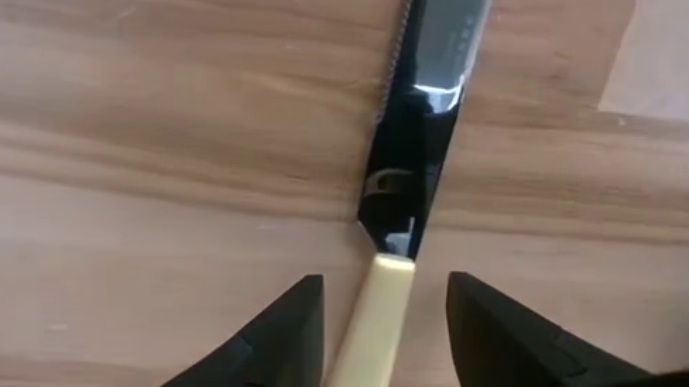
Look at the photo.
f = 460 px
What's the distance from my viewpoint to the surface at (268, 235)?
About 11.2 centimetres from the camera.
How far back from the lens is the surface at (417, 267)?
Close to 11.7 centimetres.
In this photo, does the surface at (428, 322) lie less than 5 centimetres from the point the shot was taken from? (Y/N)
N
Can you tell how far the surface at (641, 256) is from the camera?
It's roughly 11.9 centimetres from the lens.
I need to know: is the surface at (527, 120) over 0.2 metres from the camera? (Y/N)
N
